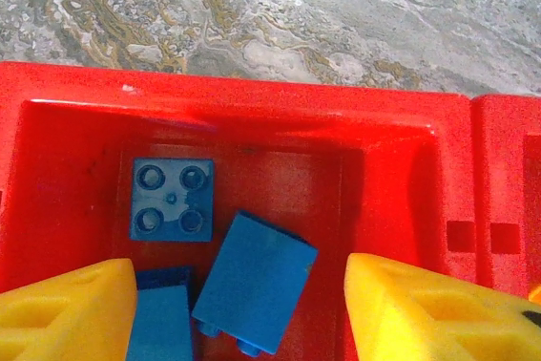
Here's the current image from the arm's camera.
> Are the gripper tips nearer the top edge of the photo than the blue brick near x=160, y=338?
yes
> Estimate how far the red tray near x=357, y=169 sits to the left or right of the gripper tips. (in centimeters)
right by 4.6
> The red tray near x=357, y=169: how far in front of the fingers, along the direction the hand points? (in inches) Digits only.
2.2
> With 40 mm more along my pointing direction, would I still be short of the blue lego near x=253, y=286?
no
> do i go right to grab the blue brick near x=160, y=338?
no
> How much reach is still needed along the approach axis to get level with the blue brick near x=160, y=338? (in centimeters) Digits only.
1.4
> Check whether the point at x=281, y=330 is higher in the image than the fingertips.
no
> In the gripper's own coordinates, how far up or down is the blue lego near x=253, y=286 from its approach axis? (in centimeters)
down by 3.0
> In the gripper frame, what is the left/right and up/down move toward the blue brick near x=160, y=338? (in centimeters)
left by 2.7 / down by 4.4
